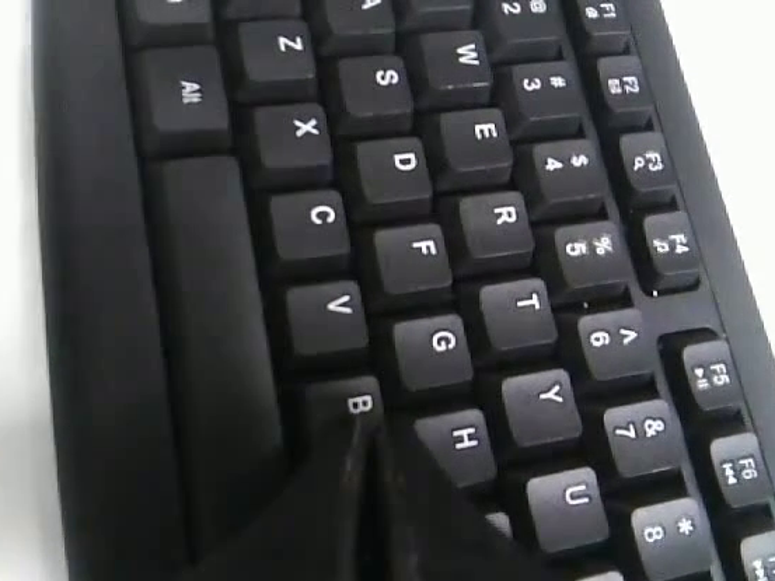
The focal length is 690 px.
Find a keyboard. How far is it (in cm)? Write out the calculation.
Location: (425, 223)
Endpoints: (48, 336), (764, 336)
Size in pixels = 764 − 48 = 716 px
True size ≈ 14.7 cm
Depth = focal length × true size ÷ size in pixels = 690 × 14.7 ÷ 716 = 14.2 cm
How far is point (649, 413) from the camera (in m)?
0.14
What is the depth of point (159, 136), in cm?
13.5
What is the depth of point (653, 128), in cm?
15.9
